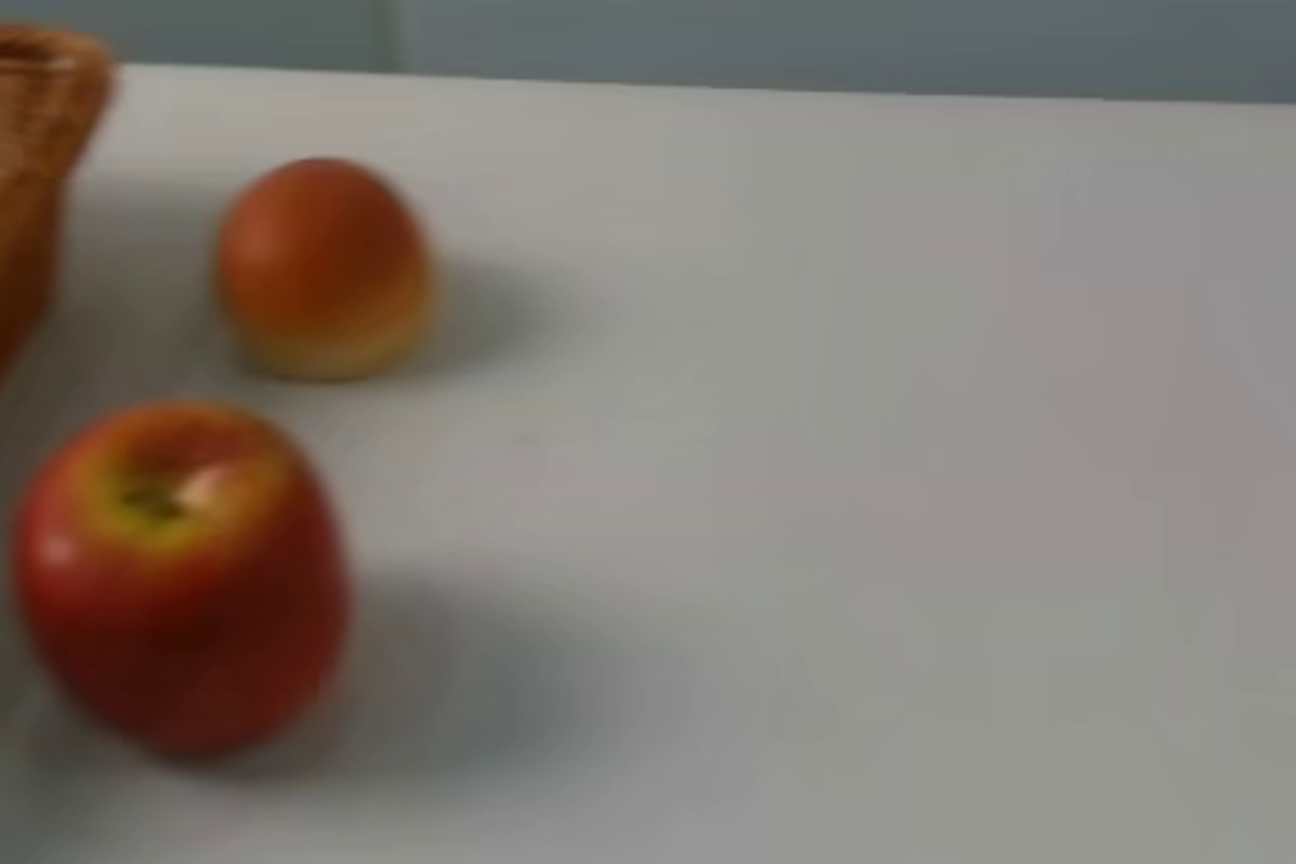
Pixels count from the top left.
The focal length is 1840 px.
Question: If you stood behind the camera looking the way it points, which hand would be on the side of the small orange-red round fruit at (329, 271): left or right?
Answer: left

Question: In which direction, left or right, would the small orange-red round fruit at (329, 271) travel across the frame if it were brought toward the middle?
Answer: right

Question: Does a rightward nudge carry the red apple toward the centre or away from the centre of the image?
Answer: toward the centre

Question: For the shortest reach from an image edge to the red apple, should the arm enter from the right or left edge?
Answer: left

